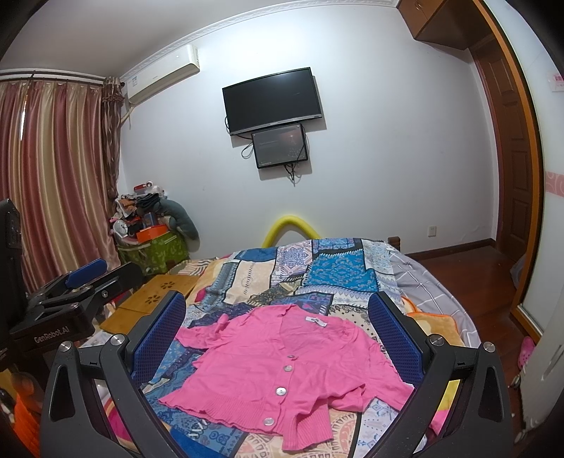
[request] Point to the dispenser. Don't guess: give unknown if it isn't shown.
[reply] unknown
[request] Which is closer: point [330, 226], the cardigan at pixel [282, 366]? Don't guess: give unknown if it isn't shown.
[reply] The cardigan at pixel [282, 366]
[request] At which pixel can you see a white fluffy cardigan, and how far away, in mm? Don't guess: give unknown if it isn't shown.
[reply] unknown
